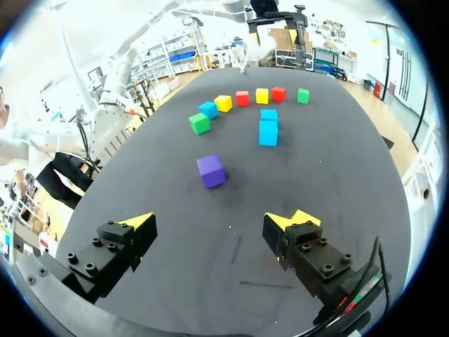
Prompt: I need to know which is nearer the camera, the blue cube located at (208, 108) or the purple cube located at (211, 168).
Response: the purple cube

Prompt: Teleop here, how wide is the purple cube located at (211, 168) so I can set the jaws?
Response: about 0.029 meters

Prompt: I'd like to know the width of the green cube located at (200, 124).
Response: about 0.035 meters

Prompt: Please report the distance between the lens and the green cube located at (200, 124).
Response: about 0.279 meters

